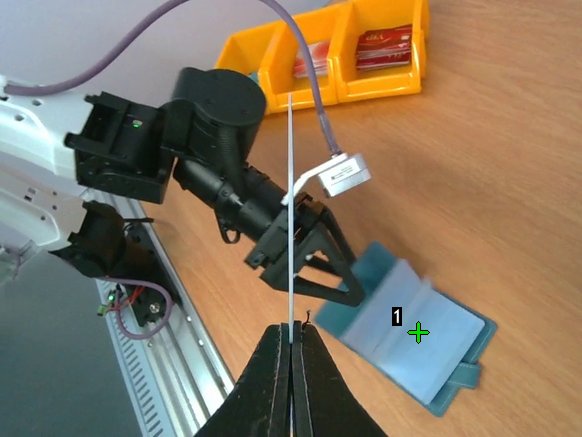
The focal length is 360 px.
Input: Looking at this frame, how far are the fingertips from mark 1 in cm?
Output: 30.3
